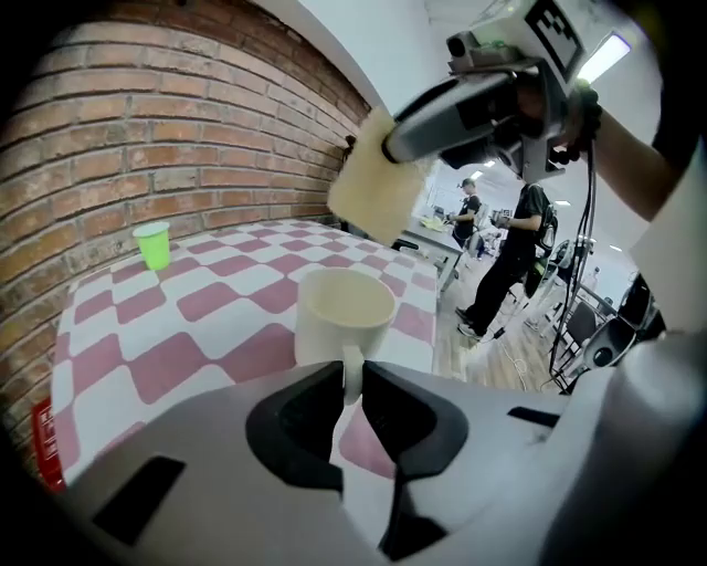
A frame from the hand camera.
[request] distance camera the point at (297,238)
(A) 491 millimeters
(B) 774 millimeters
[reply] A
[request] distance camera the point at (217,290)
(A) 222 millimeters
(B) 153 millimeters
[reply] A
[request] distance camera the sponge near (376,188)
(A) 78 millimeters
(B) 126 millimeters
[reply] B
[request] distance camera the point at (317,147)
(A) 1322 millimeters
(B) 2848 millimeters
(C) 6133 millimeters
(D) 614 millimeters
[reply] D
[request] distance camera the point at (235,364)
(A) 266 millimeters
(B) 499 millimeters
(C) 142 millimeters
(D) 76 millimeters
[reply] C
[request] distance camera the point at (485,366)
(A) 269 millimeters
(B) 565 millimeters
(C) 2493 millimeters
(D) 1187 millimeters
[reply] D
